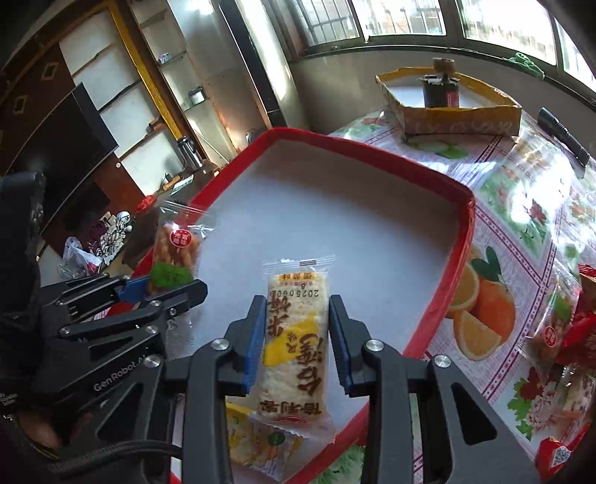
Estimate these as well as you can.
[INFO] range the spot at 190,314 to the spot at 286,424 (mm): 114
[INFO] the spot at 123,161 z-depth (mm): 1383
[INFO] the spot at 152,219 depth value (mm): 1132
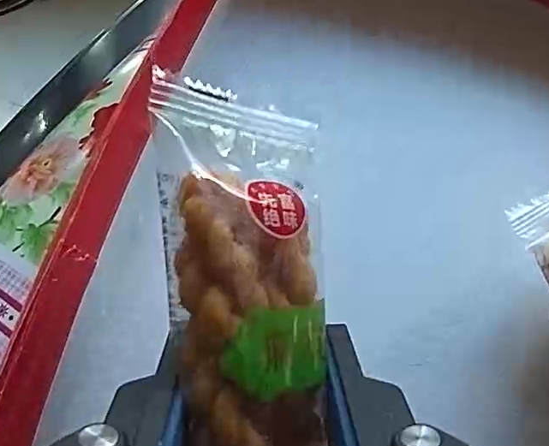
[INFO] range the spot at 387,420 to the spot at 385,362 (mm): 46
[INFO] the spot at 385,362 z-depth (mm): 131
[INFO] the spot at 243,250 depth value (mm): 98
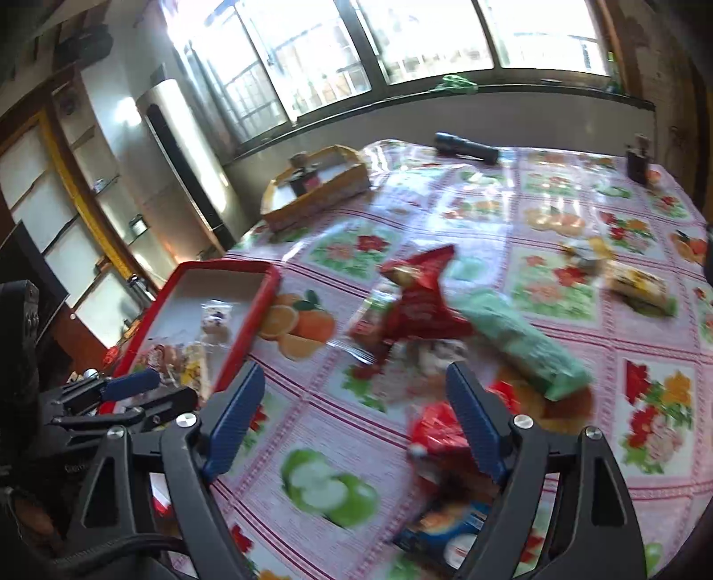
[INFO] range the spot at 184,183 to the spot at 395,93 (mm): 1483
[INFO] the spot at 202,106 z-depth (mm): 1485
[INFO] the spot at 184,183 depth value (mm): 1549
